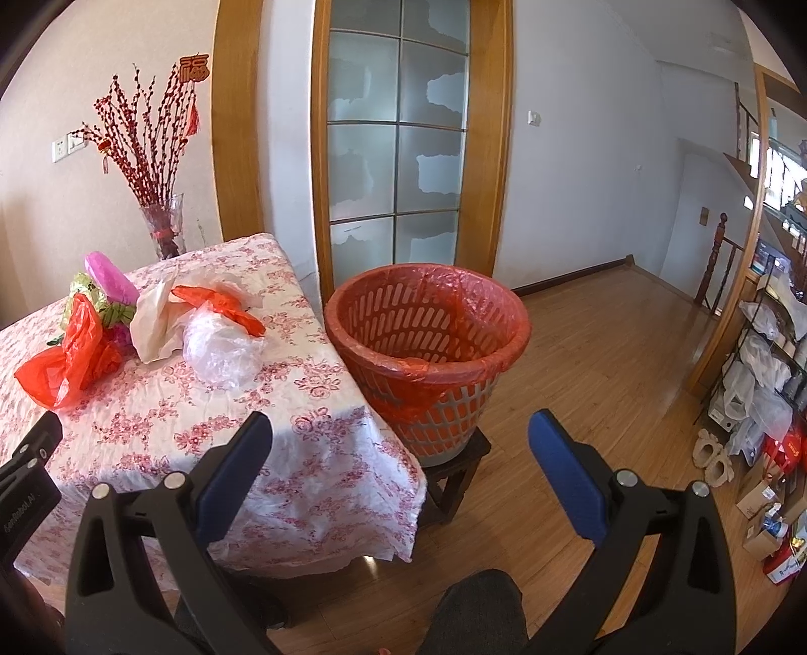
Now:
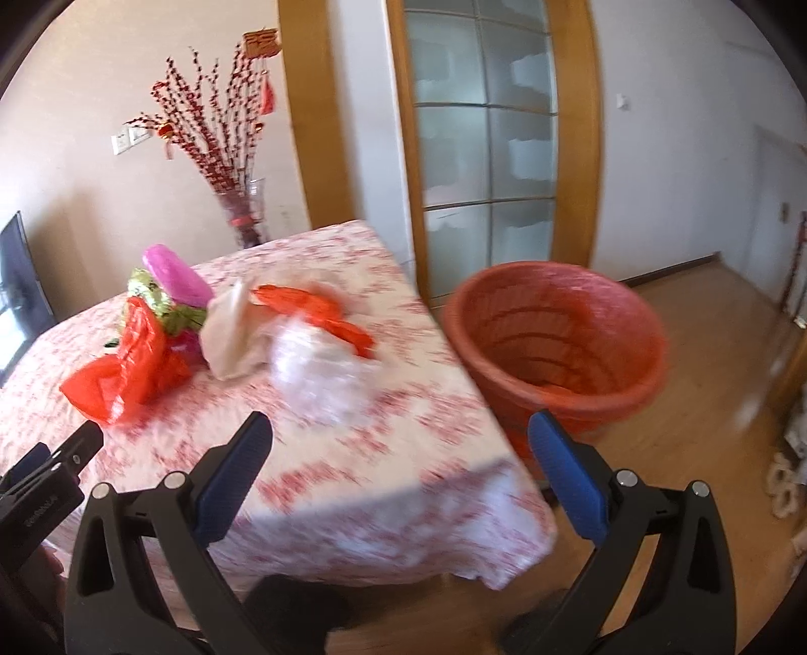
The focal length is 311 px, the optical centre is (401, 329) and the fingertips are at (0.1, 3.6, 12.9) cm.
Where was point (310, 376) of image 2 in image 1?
[213, 350]
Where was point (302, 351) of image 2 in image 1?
[208, 331]
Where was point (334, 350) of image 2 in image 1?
[231, 331]
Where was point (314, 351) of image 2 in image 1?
[216, 331]
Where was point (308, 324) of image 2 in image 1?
[212, 311]
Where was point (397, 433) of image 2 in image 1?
[278, 392]
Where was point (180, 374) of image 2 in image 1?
[113, 361]
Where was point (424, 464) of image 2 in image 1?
[297, 412]
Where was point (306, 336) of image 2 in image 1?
[211, 320]
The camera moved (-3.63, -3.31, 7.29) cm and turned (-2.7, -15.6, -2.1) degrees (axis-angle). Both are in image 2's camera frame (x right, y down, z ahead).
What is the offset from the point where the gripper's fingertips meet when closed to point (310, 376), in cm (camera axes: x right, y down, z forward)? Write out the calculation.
Match in image 1: (213, 350)
Lens distortion: large, but it has little effect on this depth
Without the rotation = (213, 350) rotated by (2.7, 15.6, 2.1) degrees = (314, 329)
Disparity in y = 329 − 376 = -47 px
Pixels from centre = 329 − 329 = 0 px
Depth = (focal length × move down − pixels from centre × move ahead) ÷ disparity = (311 × (-3.31) − 0 × 7.29) ÷ (-47) = (-1029.41 − 0) ÷ (-47) = -1029.41 ÷ (-47) = 21.9 cm
Right of the camera ≈ -6.7 cm
Down from the camera ≈ 3.4 cm
From the fingertips = (right, down, depth) − fingertips = (-6.7, 3.4, 21.9) − (0.1, 3.6, 12.9) = (-6.8, -0.2, 9.0) cm
Between the fingers? no
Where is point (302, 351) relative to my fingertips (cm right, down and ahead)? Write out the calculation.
Match in image 1: (208, 331)
Lens distortion: large, but it has little effect on this depth
Without the rotation = (208, 331) rotated by (2.7, 15.6, 2.1) degrees = (311, 312)
Disparity in y = 312 − 351 = -39 px
Pixels from centre = 312 − 329 = -17 px
Depth = (focal length × move down − pixels from centre × move ahead) ÷ disparity = (311 × (-3.31) − (-17) × 7.29) ÷ (-39) = (-1029.41 − (-123.93)) ÷ (-39) = -905.48 ÷ (-39) = 23.2 cm
Right of the camera ≈ -7.7 cm
Down from the camera ≈ 1.7 cm
From the fingertips = (right, down, depth) − fingertips = (-7.7, 1.7, 23.2) − (0.1, 3.6, 12.9) = (-7.8, -1.9, 10.3) cm
Between the fingers? no
